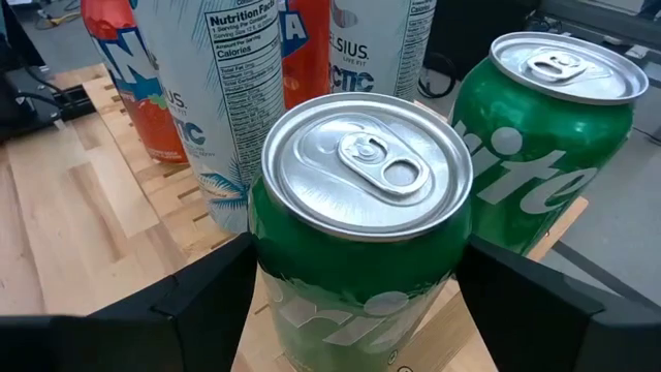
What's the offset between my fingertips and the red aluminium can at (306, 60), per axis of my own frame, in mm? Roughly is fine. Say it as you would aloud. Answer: Left: twenty-seven millimetres, up: fifty-seven millimetres, forward: one hundred seventy-seven millimetres.
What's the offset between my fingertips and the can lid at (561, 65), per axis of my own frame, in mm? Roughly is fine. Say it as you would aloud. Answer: Right: seventy-five millimetres, up: fifty-five millimetres, forward: thirty-four millimetres.
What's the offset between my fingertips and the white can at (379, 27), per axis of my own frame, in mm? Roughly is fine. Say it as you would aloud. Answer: Right: fifteen millimetres, up: seventy-two millimetres, forward: eighty-nine millimetres.
